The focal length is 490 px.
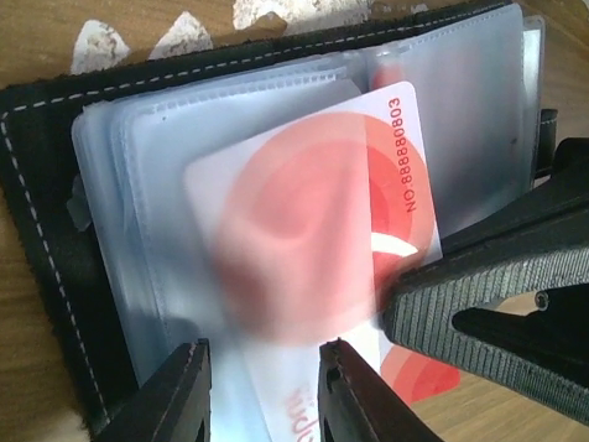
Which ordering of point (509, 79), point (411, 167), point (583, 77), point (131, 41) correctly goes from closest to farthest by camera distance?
point (131, 41)
point (411, 167)
point (509, 79)
point (583, 77)

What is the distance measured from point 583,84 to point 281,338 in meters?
0.19

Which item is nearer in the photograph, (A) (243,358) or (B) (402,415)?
(B) (402,415)

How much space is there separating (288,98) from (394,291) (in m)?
0.05

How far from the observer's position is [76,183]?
8.1cm

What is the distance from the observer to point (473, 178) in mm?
141

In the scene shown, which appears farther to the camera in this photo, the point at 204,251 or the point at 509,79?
the point at 509,79

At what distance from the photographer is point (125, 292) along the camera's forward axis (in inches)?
3.39

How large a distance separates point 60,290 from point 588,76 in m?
0.23

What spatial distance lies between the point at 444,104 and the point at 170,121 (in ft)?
0.25

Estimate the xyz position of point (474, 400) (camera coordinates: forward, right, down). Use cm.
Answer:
(20.5, 7.3, 7.3)

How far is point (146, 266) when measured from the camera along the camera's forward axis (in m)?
0.09

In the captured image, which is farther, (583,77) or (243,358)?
(583,77)

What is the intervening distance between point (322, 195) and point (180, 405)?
1.96 inches

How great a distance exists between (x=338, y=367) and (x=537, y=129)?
0.11 m

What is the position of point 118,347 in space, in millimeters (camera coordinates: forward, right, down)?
(93, -34, 24)

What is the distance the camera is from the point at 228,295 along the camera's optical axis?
97mm

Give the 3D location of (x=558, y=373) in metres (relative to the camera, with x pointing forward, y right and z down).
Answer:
(0.122, 0.063, 0.036)

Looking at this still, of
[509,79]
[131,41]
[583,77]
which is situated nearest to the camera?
[131,41]

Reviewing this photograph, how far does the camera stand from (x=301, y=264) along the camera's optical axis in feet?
0.34

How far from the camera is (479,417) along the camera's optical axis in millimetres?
211

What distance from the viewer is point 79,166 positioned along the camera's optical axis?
0.08 metres

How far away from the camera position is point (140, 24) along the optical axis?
87 millimetres
